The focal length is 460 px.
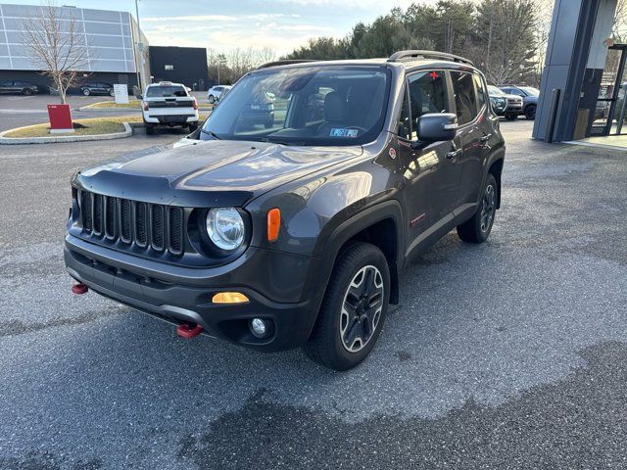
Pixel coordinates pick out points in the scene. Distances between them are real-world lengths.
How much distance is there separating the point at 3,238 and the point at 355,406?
4.88m

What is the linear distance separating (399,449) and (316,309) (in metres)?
0.80

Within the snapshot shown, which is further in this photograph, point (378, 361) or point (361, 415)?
point (378, 361)

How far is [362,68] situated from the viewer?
3514 millimetres

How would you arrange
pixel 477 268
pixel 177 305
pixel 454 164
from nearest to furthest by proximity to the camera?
pixel 177 305
pixel 454 164
pixel 477 268

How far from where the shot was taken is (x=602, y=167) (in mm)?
10234

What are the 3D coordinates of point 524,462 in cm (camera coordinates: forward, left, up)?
(222, -101, -109)

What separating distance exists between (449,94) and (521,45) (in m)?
43.4

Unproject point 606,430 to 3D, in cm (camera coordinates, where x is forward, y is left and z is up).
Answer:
(242, -153, -102)

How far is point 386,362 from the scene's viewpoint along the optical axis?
3055 mm

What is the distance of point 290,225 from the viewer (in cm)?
229

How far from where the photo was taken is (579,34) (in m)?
13.0

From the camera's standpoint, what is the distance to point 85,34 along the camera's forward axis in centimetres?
5434

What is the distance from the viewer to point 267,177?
2.41 metres

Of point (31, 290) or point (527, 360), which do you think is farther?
point (31, 290)

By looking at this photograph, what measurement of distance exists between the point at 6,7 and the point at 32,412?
67.0m

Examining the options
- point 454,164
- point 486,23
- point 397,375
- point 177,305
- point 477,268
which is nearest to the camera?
point 177,305

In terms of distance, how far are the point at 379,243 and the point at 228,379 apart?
132 cm

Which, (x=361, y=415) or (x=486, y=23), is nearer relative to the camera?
(x=361, y=415)

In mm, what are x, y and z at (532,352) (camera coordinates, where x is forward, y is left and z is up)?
(3152, -1485, -794)

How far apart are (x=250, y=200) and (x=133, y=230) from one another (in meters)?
0.75

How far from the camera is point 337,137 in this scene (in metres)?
3.16

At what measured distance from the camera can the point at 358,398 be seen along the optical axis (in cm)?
271
